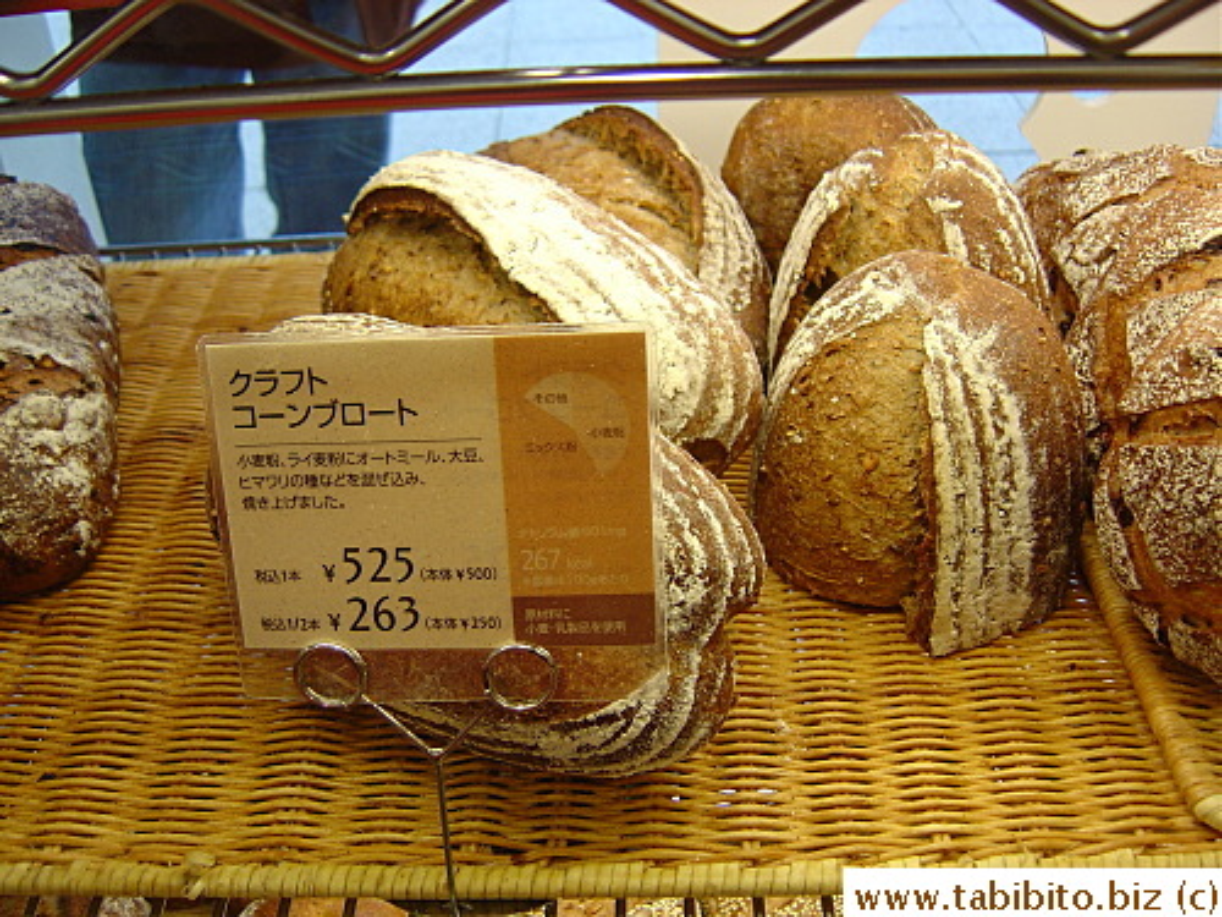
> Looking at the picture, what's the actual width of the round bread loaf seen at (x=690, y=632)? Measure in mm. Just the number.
127
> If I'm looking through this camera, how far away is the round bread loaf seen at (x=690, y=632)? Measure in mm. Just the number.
588
